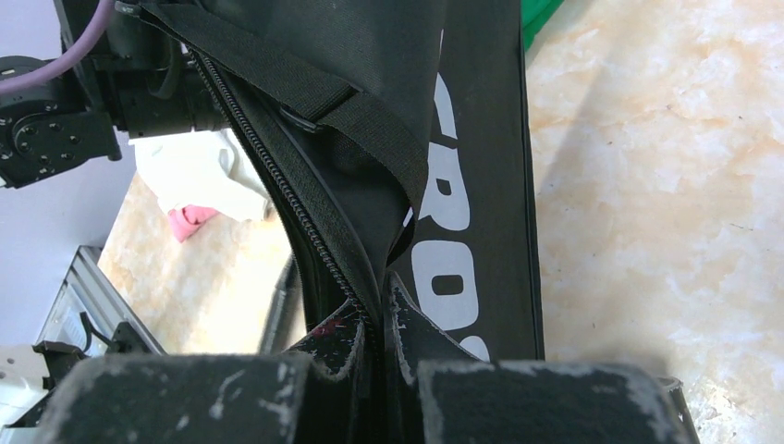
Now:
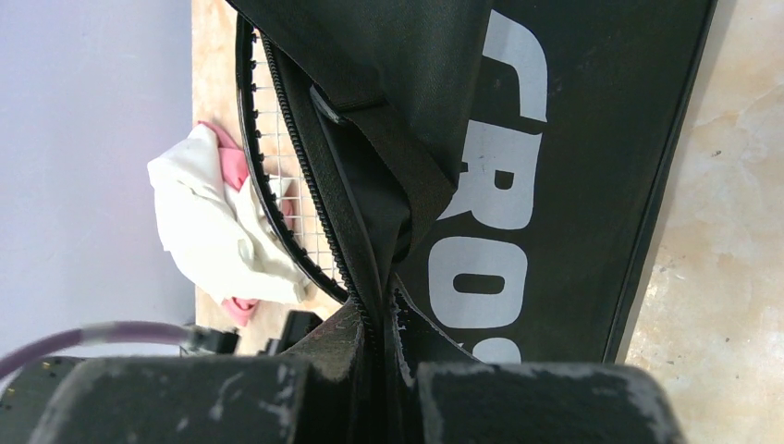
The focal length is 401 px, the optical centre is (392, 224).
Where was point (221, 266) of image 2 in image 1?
[191, 171]
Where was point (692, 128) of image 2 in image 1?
[600, 127]
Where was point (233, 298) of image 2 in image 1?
[184, 209]
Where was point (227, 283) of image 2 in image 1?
[190, 188]
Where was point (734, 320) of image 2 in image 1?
[600, 242]
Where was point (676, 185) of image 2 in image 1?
[585, 158]
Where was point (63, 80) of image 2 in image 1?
out of view
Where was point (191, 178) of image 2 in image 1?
hidden
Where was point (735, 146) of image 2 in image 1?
[619, 141]
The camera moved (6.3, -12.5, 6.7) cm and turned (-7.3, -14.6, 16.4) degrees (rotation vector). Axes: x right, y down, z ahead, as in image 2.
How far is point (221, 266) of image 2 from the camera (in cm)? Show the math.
In image 1: (191, 171)
Lens distortion: small
Corrected for the turn = (191, 171) rotated by (7.3, 14.6, -16.4) degrees = (290, 167)
Shift in y = 167 - 266 = -99 px
Pixels from centre = 167 - 224 = -57 px
Depth = (focal length × move down - pixels from centre × move ahead) / shift = (401 × (-12.5) - (-57) × 6.7) / (-99) = (-5012.5 - (-381.9)) / (-99) = -4630.6 / (-99) = 46.8 cm
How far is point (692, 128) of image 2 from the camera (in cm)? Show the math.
In image 1: (600, 127)
Lens distortion: small
Corrected for the turn = (600, 127) rotated by (7.3, 14.6, -16.4) degrees = (712, -40)
Shift in y = -40 - 128 = -168 px
Pixels from centre = -40 - 224 = -264 px
Depth = (focal length × move down - pixels from centre × move ahead) / shift = (401 × (-12.5) - (-264) × 6.7) / (-168) = (-5012.5 - (-1768.8)) / (-168) = -3243.7 / (-168) = 19.3 cm
